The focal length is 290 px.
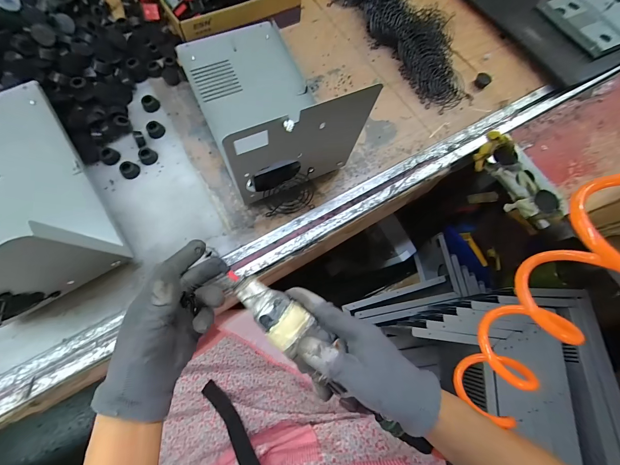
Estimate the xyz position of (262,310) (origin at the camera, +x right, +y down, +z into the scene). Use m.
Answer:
(-0.043, 0.071, 0.261)

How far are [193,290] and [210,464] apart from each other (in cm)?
26.1

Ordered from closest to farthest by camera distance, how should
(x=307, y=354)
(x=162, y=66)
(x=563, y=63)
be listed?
(x=307, y=354) < (x=162, y=66) < (x=563, y=63)

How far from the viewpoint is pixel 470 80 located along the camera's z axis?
18.23 inches

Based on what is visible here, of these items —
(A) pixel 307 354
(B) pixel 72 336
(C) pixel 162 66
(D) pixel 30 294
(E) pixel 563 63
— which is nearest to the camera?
(A) pixel 307 354

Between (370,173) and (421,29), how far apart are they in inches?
10.23

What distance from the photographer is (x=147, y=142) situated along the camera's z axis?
1.336 feet

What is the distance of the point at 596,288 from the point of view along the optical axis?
56.9 cm

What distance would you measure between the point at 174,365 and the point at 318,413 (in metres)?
0.216

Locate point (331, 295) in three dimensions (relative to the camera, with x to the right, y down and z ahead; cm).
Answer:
(7.7, 22.0, 99.8)

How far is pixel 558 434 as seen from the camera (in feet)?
1.488

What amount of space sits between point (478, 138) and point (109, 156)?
1.743 feet

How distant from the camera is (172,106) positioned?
430mm

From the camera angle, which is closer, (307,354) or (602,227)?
(307,354)

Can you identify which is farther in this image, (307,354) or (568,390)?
(568,390)

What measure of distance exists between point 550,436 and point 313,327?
1.577 ft

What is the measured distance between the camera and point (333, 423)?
0.369 metres

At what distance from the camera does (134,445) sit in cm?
24.6

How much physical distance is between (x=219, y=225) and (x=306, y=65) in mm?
301

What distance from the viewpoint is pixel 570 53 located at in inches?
19.07

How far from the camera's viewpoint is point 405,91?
0.460 m

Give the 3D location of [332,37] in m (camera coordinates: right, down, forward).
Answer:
(0.039, -0.333, 0.490)

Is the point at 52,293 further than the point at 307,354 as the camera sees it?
Yes
